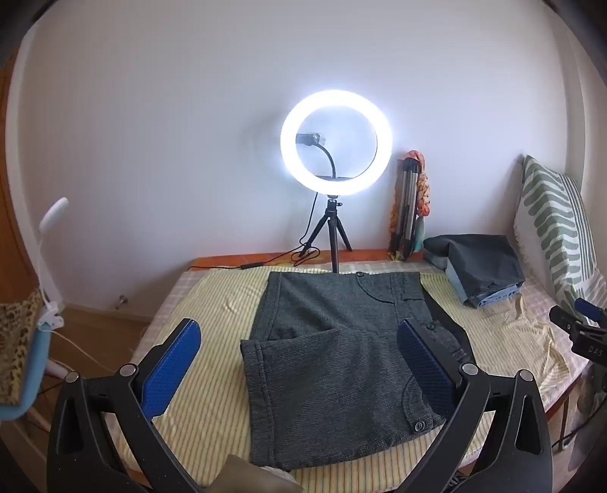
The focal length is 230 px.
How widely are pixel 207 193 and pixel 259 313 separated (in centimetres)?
38.6

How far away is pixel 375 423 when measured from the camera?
240 millimetres

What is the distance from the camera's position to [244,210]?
0.664m

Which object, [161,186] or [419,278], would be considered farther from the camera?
[161,186]

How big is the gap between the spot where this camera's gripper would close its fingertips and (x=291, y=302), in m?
0.360

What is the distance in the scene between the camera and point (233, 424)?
262mm

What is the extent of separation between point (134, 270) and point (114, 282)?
7.43 inches

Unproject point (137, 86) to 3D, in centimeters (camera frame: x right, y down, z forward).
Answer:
(-49.0, -50.0, 44.3)

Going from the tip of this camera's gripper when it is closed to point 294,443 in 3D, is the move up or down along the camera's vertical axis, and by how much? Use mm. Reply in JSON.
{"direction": "down", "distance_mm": 214}

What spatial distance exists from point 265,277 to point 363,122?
0.487 metres

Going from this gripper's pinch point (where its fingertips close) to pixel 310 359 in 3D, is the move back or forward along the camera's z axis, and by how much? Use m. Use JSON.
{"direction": "forward", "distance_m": 0.201}

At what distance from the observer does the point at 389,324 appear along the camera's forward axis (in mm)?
406

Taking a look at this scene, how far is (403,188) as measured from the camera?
594 mm

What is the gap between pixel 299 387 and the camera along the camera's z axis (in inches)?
11.75

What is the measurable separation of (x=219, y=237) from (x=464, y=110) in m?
0.879

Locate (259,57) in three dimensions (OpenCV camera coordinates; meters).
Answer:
(-0.102, -0.502, 0.441)

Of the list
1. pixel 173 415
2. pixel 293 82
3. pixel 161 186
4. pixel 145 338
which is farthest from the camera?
pixel 161 186

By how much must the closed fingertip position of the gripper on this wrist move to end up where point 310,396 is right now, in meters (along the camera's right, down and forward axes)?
(0.016, 0.169, 0.153)

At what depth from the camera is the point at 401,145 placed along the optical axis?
0.560 m

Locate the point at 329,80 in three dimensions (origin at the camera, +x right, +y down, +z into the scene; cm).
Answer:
(7.7, -43.6, 47.8)

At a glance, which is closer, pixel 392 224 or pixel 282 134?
pixel 282 134

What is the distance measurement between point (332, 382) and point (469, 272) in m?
0.398

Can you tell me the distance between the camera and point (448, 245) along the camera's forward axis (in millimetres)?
515

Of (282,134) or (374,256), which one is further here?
(374,256)

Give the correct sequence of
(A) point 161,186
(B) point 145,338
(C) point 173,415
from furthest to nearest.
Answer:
(A) point 161,186 > (B) point 145,338 > (C) point 173,415

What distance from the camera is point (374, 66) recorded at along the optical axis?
1.470 feet

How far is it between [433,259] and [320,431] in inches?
22.30
